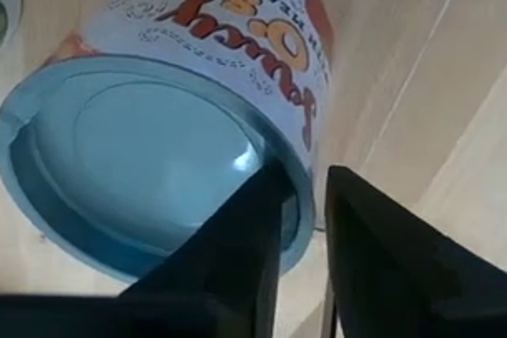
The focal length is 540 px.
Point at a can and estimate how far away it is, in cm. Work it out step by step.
Pixel: (120, 97)
Opposite edges: (17, 88), (321, 121)
Apparent span = sqrt((321 - 17)^2 + (121 - 88)^2) = 306 px
Real span: about 6.0 cm
Distance from the camera = focal length * real span / apparent span = 540 * 6.0 / 306 = 10.6 cm
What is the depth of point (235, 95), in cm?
9.5
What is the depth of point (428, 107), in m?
0.201
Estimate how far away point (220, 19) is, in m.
0.106
